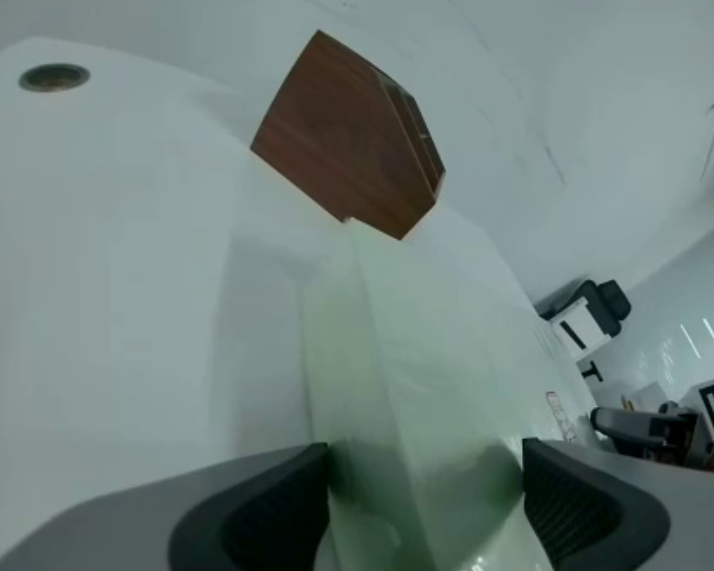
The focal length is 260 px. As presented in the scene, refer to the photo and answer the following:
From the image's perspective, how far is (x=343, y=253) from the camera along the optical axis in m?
0.117

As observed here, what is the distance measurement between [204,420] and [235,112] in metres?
0.308

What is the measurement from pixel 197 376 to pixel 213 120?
0.806 feet

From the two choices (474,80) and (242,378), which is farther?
(474,80)

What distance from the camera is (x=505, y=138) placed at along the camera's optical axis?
631mm

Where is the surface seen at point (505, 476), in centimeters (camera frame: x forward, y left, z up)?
(7.0, -5.0, -6.9)

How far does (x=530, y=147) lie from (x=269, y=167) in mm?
800

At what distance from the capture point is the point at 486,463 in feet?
0.234

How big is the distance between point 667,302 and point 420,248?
8.323ft

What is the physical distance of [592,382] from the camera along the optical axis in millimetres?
1611

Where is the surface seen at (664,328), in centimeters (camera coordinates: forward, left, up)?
(118.7, -242.9, -28.3)

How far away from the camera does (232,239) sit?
6.64 inches

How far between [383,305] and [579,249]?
1.773m

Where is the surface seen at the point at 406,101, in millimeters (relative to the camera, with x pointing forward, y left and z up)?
(320, -54, 250)

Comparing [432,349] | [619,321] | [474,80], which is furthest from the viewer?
[619,321]

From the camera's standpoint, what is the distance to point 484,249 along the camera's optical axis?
535 mm

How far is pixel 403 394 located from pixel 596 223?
1637mm

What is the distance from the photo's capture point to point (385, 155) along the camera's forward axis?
0.203 meters

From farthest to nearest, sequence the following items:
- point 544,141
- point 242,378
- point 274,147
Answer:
point 544,141 > point 274,147 > point 242,378

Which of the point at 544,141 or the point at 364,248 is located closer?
the point at 364,248

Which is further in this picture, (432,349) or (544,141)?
(544,141)

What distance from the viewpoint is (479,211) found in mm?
868

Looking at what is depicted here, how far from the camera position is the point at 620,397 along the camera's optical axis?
4.516 ft
